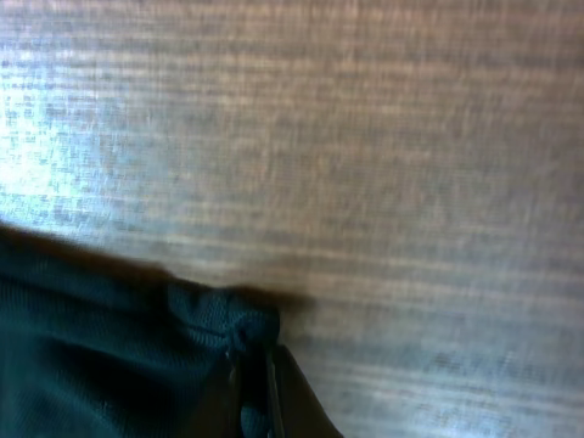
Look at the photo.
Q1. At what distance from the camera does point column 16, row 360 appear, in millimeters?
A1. 104 mm.

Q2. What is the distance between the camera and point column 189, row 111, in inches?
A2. 3.7 in.

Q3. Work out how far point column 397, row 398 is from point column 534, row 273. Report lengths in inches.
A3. 1.8 in.

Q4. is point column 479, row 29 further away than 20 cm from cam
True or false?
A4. False.

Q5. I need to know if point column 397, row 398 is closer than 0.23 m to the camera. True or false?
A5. True.

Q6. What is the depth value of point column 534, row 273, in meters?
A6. 0.097 m.

